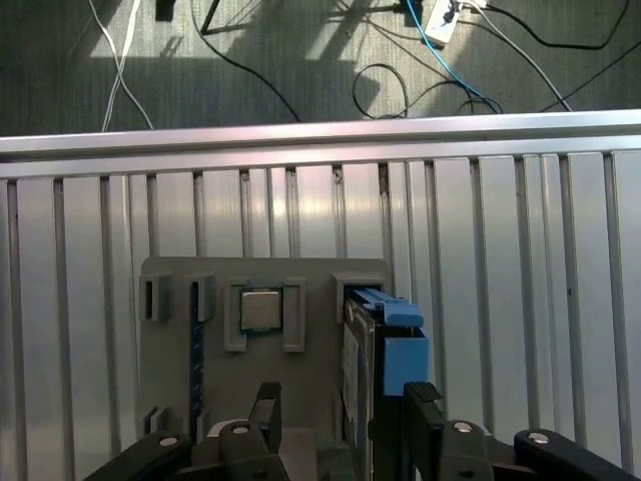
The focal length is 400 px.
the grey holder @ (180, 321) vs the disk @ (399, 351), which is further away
The grey holder.
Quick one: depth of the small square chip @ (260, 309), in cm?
32 centimeters.
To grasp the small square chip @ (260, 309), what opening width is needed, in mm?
32 millimeters.
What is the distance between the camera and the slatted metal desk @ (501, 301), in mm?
343 millimeters.
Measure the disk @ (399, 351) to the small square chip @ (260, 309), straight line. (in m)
0.16 meters.
